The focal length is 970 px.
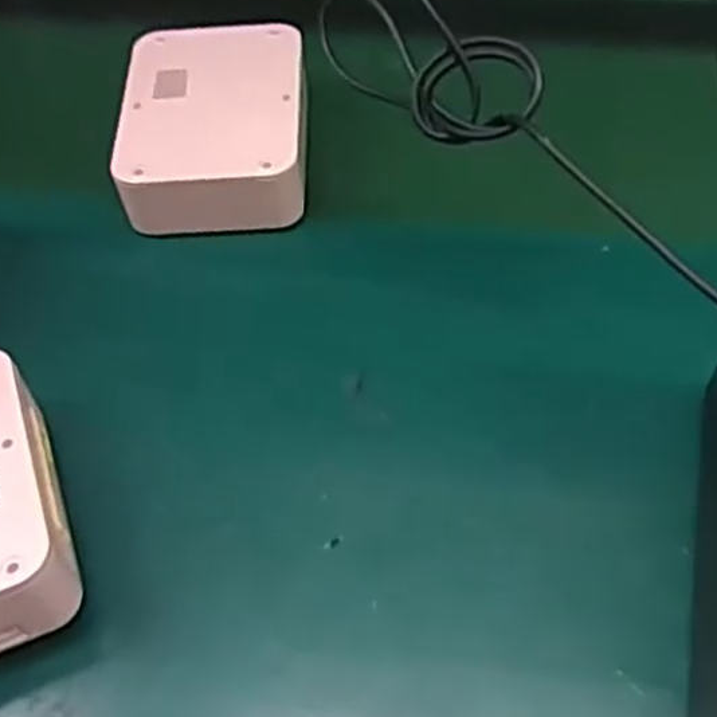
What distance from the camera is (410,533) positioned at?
1.424 feet

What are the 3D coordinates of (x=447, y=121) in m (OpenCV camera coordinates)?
(0.035, -0.092, 0.374)

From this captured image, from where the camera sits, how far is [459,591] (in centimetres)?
41.9

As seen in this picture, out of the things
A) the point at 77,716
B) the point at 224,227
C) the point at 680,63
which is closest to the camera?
the point at 77,716

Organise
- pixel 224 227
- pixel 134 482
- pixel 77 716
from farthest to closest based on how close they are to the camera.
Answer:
pixel 224 227
pixel 134 482
pixel 77 716

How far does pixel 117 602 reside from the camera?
0.424 m

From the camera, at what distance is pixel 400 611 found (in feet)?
1.363

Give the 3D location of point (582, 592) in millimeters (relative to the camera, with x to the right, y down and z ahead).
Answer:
(96, 101, 417)

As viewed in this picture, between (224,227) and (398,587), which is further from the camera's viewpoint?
(224,227)

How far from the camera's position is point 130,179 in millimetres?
496

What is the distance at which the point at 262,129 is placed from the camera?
513mm

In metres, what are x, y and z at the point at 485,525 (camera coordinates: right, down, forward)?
(0.057, 0.075, 0.437)

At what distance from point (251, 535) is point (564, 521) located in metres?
0.141

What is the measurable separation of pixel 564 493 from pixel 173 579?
180 millimetres

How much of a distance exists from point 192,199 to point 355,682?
257mm

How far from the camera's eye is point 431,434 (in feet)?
1.528

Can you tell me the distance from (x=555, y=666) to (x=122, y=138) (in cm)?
34.0

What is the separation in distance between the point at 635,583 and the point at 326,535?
0.135m

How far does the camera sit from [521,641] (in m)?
0.406

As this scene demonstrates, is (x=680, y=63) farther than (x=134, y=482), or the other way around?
(x=680, y=63)

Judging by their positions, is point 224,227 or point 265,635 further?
point 224,227

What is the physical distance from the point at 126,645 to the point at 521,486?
0.189m

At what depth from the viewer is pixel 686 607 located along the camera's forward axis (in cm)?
40.4
